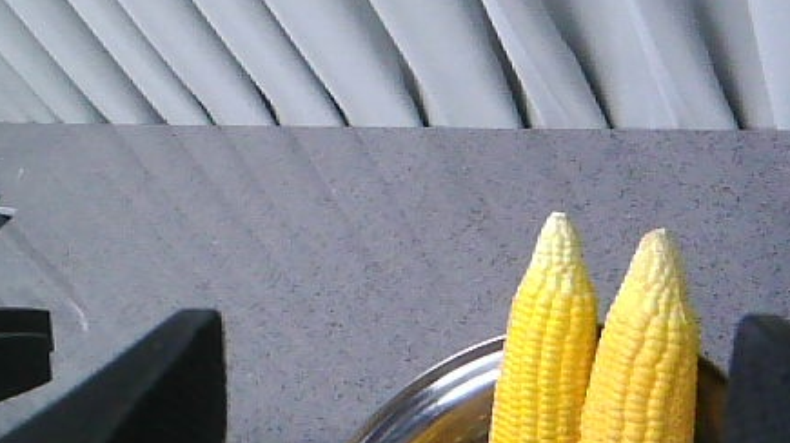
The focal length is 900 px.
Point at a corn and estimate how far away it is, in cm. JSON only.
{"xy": [549, 345], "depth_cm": 38.7}
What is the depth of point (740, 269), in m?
0.599
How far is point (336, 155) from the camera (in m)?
0.956
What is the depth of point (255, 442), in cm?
67.2
